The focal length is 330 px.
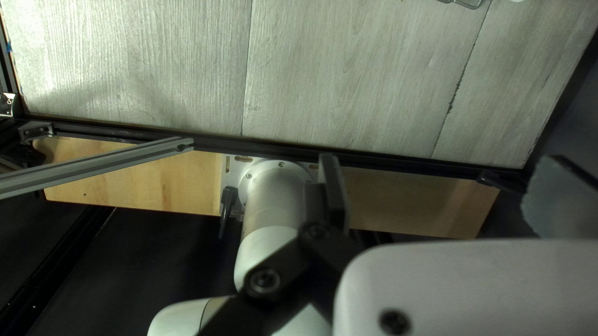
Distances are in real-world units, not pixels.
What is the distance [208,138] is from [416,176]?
0.345 meters

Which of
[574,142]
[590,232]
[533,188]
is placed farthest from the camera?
[574,142]

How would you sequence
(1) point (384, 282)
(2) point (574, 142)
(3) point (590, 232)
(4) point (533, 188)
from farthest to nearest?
(2) point (574, 142), (4) point (533, 188), (3) point (590, 232), (1) point (384, 282)

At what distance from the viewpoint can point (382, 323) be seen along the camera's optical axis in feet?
0.222

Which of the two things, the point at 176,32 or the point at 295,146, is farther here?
the point at 295,146

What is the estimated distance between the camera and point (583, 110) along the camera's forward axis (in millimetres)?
494

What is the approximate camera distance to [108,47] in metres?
0.444

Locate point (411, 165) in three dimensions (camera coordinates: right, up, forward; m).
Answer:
(0.187, 0.000, 0.534)

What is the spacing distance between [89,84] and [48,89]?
0.059 m

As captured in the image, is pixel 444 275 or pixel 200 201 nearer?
pixel 444 275

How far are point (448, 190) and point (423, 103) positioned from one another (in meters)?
0.178

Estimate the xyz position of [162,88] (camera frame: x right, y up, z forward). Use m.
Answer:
(-0.186, 0.109, 0.474)

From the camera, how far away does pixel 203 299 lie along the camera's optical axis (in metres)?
0.321

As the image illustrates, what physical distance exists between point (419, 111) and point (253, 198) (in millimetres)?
278

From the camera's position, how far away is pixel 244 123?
505 millimetres

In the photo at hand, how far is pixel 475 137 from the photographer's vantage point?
1.745ft

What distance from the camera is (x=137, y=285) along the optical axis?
0.698 metres

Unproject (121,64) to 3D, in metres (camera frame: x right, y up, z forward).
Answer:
(-0.235, 0.137, 0.455)

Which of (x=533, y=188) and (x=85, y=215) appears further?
(x=85, y=215)

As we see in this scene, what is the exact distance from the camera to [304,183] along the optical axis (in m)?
0.493

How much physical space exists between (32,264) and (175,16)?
2.073 ft

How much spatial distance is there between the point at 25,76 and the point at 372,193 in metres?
0.544

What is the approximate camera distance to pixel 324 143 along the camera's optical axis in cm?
52.8
